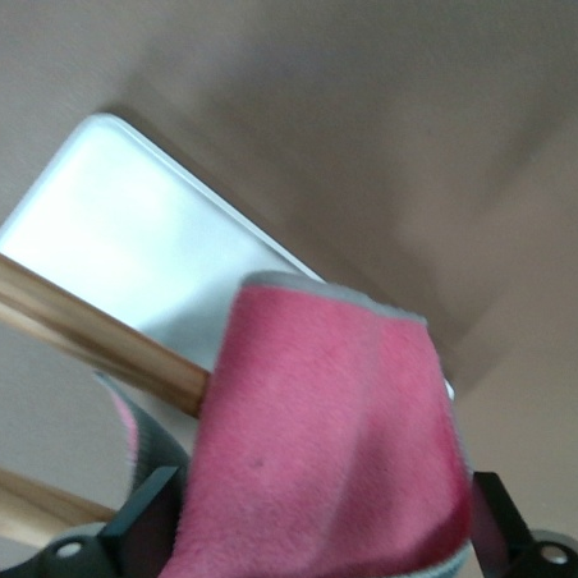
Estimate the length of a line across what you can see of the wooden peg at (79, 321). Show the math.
Real size ~ 1.4 cm
Edge pixels: (64, 352), (88, 304)
Size in the image = sqrt((88 - 64)**2 + (352 - 304)**2) = 54 px
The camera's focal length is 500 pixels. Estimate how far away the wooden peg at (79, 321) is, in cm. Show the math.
Depth = focal length * real size / size in the image = 500 * 1.4 / 54 = 13.0 cm
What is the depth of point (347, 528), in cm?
13.3
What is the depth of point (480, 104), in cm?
22.3
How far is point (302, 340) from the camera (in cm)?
14.9
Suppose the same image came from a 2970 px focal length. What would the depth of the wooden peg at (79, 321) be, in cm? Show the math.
Depth = focal length * real size / size in the image = 2970 * 1.4 / 54 = 77.0 cm
